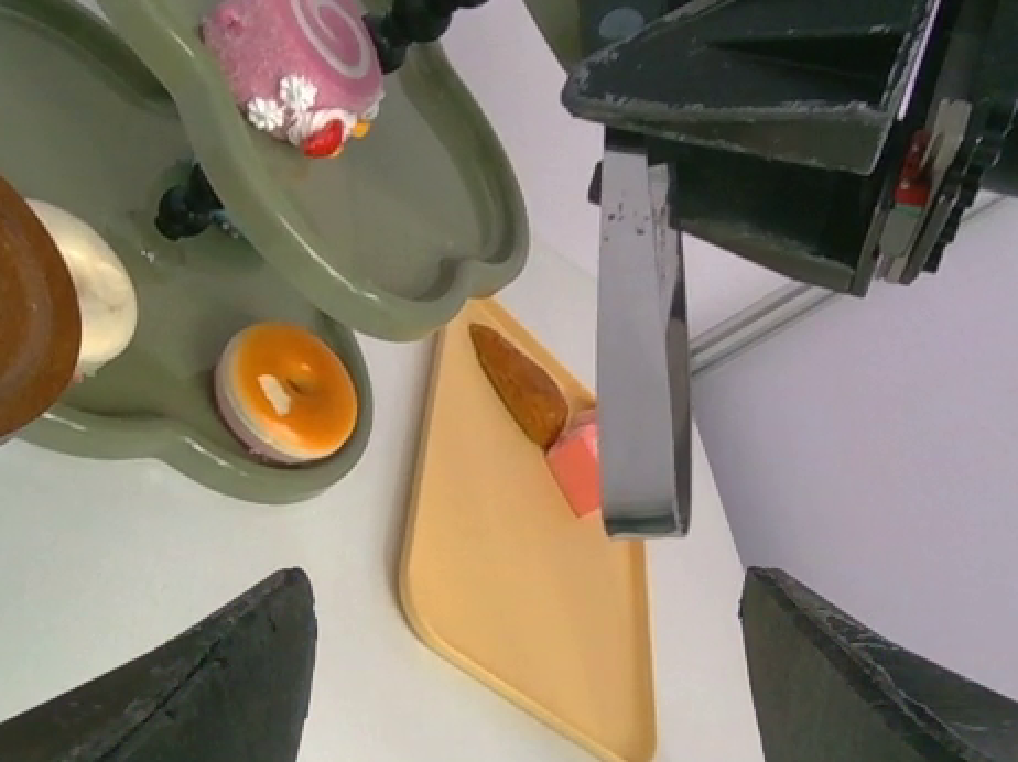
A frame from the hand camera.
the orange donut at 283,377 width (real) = 0.070 metres
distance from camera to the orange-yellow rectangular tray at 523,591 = 0.577 metres
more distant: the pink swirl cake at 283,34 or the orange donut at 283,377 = the orange donut
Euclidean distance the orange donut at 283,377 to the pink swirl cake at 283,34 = 0.166 metres
